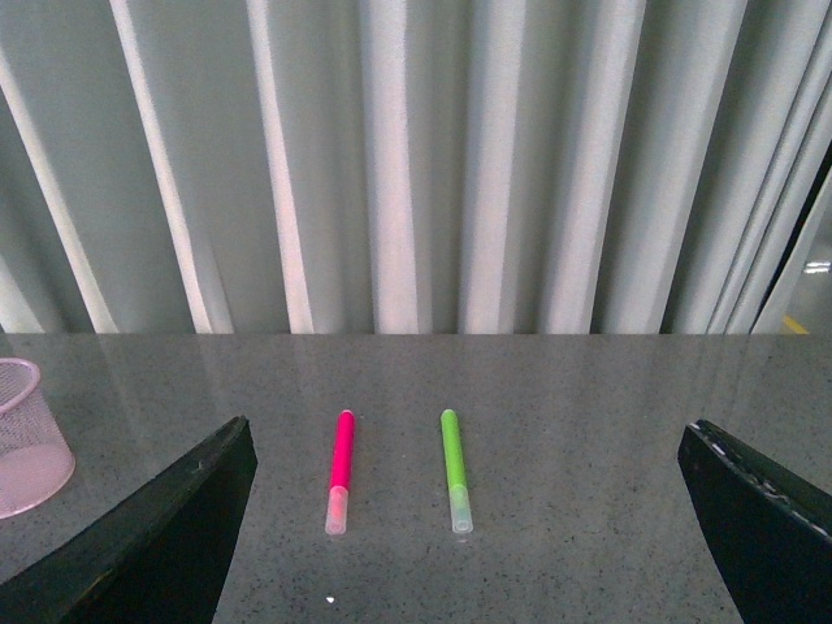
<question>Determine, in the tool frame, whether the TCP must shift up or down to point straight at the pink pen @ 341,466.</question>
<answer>down</answer>
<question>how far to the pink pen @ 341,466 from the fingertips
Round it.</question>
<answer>37 cm</answer>
